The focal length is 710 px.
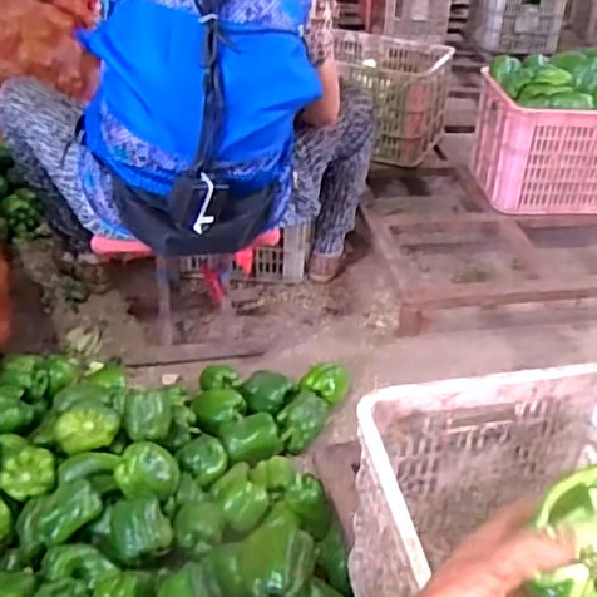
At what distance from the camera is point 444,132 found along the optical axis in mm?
2185

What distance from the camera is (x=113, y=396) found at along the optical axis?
52.75 inches

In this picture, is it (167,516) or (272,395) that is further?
(272,395)

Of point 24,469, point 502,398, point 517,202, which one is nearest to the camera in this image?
point 502,398

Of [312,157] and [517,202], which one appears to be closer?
[312,157]

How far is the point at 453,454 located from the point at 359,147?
877mm

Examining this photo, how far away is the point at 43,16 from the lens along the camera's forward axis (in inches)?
85.00

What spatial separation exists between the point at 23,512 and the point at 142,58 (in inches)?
28.55

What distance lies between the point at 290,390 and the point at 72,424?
38.6 cm

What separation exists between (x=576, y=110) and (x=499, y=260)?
0.411 metres

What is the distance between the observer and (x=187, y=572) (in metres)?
0.902

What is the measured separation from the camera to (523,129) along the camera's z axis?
1.666 meters

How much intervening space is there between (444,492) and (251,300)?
89.0cm

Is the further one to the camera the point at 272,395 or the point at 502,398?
the point at 272,395

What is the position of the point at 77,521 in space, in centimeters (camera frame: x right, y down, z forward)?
(-31.5, 31.9, 105.8)

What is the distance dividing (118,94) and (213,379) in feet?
1.782

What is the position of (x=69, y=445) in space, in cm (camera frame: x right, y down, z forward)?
(-36.5, 23.7, 118.6)

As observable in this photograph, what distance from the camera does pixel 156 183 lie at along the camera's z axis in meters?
1.204

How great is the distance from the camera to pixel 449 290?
5.146 feet

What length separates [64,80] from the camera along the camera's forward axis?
2202mm

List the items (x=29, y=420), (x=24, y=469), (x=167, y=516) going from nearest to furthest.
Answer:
(x=167, y=516) < (x=24, y=469) < (x=29, y=420)

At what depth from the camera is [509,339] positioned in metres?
1.536

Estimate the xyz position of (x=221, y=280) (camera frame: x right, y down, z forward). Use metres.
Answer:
(-0.163, -0.039, 1.556)
